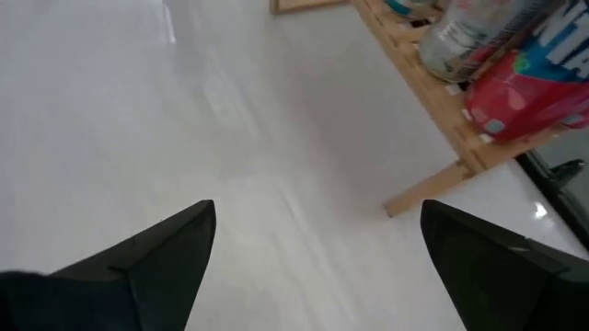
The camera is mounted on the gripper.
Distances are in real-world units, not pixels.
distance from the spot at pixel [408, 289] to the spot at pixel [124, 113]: 420 mm
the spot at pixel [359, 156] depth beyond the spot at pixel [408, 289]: 64 mm
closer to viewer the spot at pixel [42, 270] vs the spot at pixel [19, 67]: the spot at pixel [42, 270]
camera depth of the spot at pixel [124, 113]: 387 mm
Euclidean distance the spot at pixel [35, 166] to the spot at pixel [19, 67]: 150 mm
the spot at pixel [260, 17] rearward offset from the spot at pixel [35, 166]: 161 mm
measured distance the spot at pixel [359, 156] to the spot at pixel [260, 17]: 288 mm
